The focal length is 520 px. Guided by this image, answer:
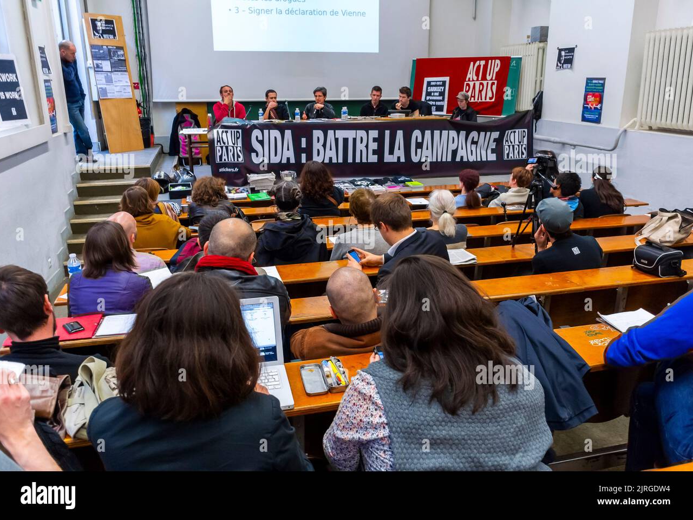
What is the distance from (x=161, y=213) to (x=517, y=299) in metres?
2.86

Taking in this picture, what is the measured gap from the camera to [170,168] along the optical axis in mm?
7869

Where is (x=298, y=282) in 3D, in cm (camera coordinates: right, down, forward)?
(-29, 13, 306)

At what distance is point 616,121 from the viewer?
23.5 ft

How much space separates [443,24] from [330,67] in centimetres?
254

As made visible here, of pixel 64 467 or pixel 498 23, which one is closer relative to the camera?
pixel 64 467

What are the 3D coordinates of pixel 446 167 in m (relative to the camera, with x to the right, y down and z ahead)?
(1.35, -1.24, 6.98)

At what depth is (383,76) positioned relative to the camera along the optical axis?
10.1 metres

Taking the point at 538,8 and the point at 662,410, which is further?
the point at 538,8

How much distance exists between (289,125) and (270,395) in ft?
18.0

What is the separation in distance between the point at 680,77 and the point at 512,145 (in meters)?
2.05

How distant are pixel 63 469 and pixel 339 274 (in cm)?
106

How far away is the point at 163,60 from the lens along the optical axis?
8861mm

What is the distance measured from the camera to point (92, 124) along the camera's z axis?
832 centimetres

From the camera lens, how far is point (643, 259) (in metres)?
2.95

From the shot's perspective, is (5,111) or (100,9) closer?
(5,111)

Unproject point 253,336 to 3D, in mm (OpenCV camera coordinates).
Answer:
(-343, 282, 1911)

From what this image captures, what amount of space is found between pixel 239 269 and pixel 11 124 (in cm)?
301

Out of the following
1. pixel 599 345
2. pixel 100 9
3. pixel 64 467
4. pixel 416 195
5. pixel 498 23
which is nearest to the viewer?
pixel 64 467

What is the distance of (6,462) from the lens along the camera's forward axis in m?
0.98

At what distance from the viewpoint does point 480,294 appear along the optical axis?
53.7 inches

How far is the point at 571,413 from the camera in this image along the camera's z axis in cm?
176

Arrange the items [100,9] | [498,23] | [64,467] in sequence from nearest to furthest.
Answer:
[64,467] < [100,9] < [498,23]
